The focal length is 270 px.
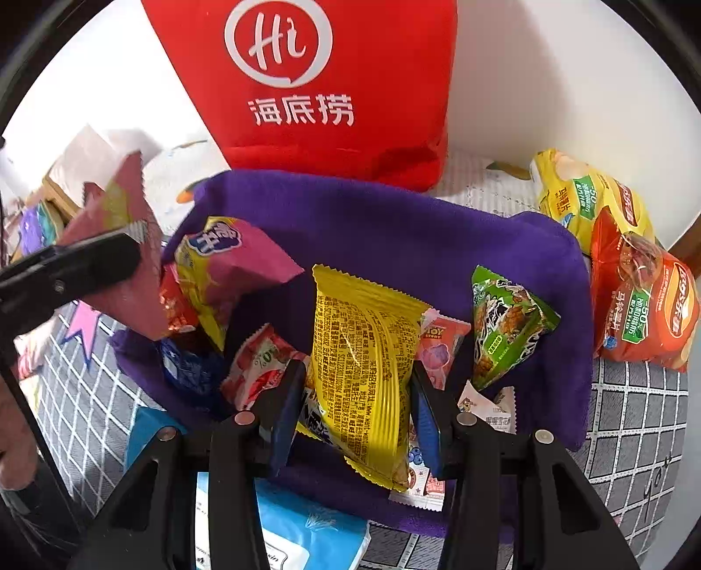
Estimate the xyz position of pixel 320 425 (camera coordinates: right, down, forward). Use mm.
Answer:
(-13, 46, 89)

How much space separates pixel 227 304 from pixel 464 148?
300 millimetres

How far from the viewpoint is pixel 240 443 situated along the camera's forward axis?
0.064 m

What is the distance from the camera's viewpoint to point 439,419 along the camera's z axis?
0.245ft

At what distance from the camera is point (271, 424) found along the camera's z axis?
0.240 ft

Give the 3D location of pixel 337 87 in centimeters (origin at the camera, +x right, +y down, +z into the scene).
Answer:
(-1.3, -14.3, 14.3)

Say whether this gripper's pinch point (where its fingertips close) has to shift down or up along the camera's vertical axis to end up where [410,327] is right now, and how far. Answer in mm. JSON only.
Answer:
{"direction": "up", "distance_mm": 26}

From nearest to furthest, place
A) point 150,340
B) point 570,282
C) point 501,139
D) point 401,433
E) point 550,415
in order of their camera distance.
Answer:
point 401,433 < point 550,415 < point 570,282 < point 150,340 < point 501,139

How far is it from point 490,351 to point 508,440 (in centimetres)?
8.0

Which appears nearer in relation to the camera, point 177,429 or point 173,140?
point 177,429

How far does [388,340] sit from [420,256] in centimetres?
12.1

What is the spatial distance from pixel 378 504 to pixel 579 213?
0.256m

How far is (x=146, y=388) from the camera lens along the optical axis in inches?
5.63

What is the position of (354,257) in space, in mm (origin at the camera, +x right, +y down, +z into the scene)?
(-1, -31, 204)

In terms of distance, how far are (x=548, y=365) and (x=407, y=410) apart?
120 mm

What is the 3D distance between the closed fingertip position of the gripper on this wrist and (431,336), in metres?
0.054

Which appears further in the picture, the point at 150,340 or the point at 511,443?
the point at 150,340

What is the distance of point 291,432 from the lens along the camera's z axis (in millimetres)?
85

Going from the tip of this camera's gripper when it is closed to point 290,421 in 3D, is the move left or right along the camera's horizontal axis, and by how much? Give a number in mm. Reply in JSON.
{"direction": "left", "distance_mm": 24}

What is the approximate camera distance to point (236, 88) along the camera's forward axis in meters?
0.154

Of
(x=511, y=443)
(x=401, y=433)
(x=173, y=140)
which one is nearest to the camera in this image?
(x=511, y=443)

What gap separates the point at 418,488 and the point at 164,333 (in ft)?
0.486

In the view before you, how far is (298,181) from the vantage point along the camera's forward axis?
0.207 metres

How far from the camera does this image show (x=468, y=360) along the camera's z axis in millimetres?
162

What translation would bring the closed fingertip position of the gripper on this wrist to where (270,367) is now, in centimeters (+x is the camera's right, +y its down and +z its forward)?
(-5.5, 0.8, 3.3)

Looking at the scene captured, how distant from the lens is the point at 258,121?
18.6 centimetres

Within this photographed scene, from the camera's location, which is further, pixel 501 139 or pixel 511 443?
pixel 501 139
